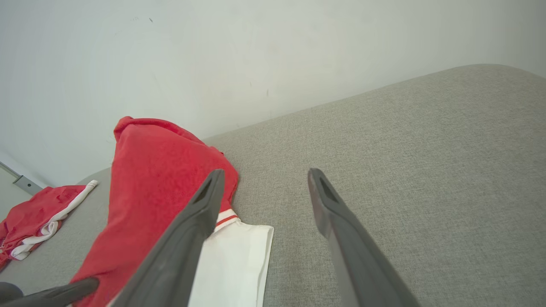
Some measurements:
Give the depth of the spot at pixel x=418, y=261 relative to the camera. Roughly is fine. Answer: about 156 mm
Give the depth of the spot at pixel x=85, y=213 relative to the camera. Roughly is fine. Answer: about 377 mm
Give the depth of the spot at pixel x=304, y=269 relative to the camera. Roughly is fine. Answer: about 179 mm
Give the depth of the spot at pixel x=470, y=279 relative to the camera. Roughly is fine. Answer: about 136 mm
